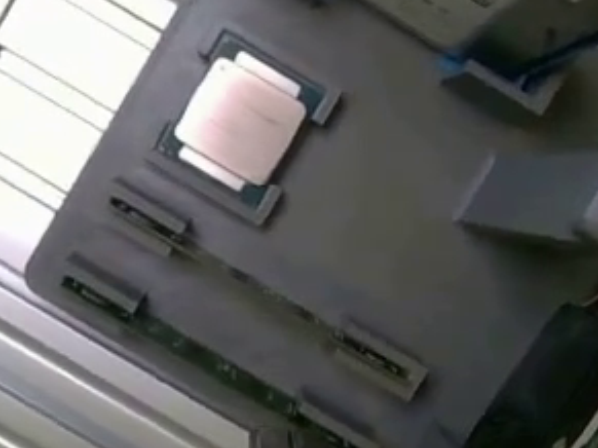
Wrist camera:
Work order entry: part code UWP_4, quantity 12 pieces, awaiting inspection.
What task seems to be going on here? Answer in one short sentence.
A robot or hand-held gripper seems to be handling computer parts set out in holders on a dark board.
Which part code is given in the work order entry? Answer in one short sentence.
The part code is UWP_4.
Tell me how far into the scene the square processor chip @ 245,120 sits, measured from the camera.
318 millimetres
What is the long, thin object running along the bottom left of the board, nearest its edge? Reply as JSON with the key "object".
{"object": "memory module"}
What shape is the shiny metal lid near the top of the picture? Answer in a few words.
Square with rounded corners
